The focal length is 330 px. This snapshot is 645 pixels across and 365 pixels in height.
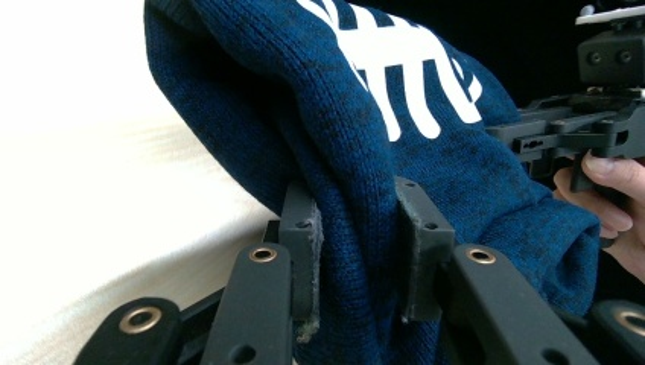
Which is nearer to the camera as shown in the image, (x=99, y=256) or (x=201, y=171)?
(x=99, y=256)

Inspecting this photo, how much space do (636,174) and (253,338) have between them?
9.55 inches

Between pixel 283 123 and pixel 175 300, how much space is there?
10.9 cm

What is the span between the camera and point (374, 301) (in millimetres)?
93

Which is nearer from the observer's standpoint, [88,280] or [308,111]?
[308,111]

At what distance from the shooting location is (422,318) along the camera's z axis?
0.08m

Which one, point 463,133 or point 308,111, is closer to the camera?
point 308,111

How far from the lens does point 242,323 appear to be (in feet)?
0.17

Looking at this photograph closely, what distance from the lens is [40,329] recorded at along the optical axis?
0.404ft

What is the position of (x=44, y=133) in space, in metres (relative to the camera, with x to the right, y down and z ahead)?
(-0.141, -0.025, 0.167)

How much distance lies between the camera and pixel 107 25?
23.5 centimetres

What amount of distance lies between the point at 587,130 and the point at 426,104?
10.2 centimetres

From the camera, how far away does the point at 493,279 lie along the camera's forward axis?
64 millimetres

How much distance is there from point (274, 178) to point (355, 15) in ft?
0.33

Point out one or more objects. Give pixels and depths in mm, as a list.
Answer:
- knit (358,228): 88 mm

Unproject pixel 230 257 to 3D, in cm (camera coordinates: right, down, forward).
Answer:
(-5.1, 4.1, 18.2)

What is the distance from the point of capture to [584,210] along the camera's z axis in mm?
181

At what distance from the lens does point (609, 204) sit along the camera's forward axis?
217mm
